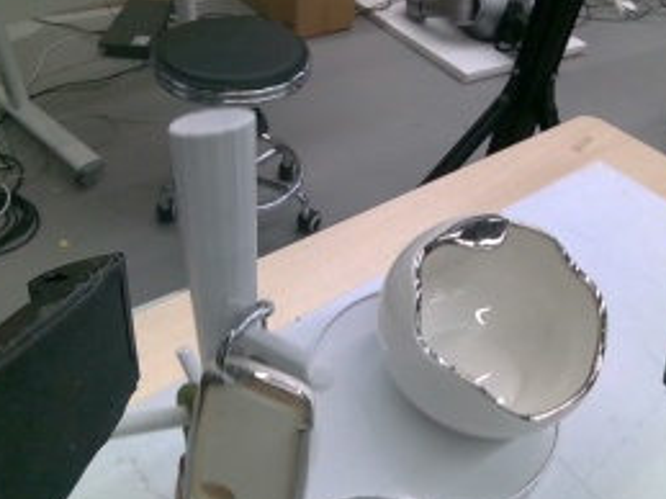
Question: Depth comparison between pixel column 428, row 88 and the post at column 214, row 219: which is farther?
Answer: pixel column 428, row 88

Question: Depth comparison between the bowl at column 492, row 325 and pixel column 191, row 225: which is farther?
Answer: bowl at column 492, row 325

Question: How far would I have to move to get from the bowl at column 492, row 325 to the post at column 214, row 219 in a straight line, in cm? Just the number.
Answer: 28.5

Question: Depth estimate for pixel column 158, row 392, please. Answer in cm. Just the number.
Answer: 36.3

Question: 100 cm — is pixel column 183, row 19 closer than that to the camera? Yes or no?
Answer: no

